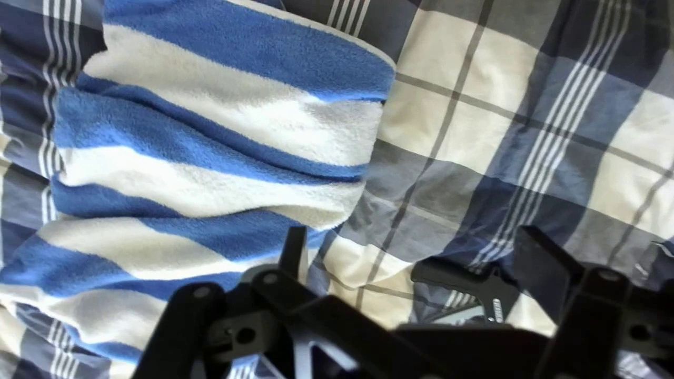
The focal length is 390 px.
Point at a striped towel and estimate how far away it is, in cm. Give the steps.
Location: (218, 113)
Opposite edges: (53, 136), (329, 229)
Apparent size = √((329 - 53)² + (229 - 136)²) = 291 px
True size ≈ 31.5 cm
Depth = focal length · true size / apparent size = 390 · 31.5 / 291 = 42.2 cm
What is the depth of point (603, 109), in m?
0.453
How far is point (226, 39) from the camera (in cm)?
39.7
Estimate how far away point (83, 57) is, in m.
0.445
